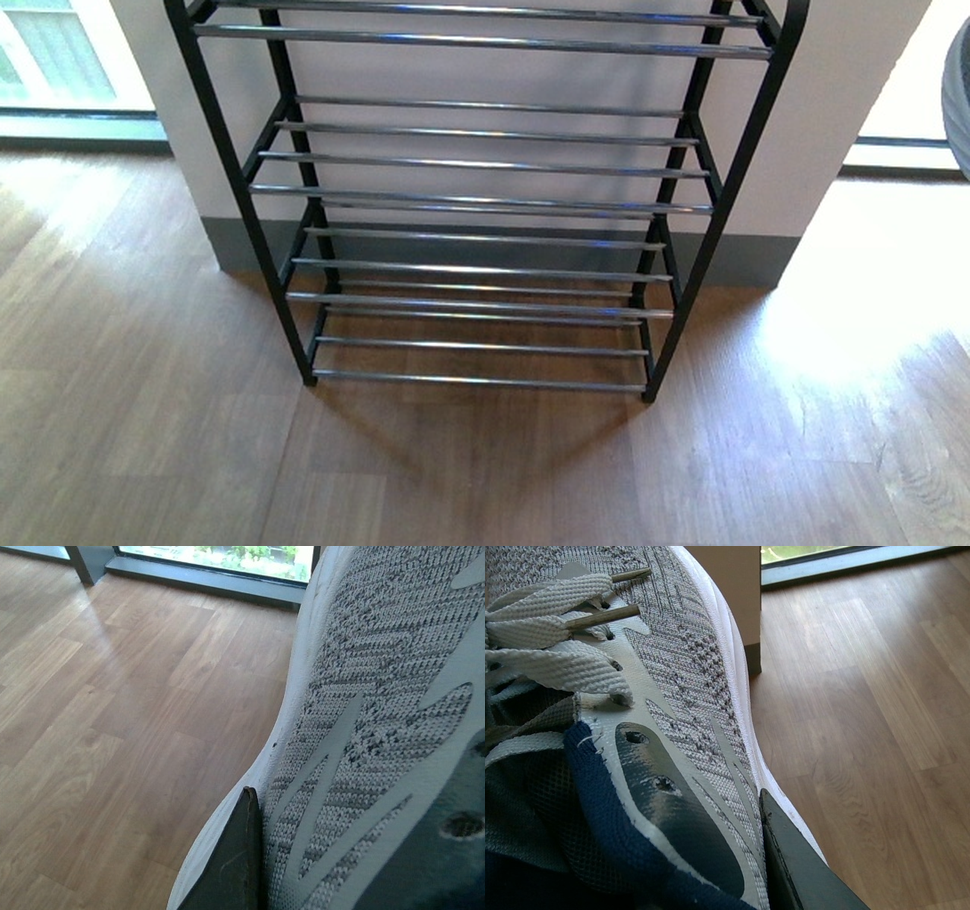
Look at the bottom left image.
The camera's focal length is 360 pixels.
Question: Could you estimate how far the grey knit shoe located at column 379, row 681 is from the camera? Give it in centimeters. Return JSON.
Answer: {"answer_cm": 9}

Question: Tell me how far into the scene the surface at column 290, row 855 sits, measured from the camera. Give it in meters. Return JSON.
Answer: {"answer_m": 0.08}

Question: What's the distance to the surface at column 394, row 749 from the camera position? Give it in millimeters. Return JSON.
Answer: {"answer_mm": 71}

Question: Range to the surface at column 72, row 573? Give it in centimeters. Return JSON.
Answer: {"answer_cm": 127}

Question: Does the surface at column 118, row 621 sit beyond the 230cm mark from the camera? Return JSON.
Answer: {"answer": false}

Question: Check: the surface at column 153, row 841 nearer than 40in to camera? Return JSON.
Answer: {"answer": true}

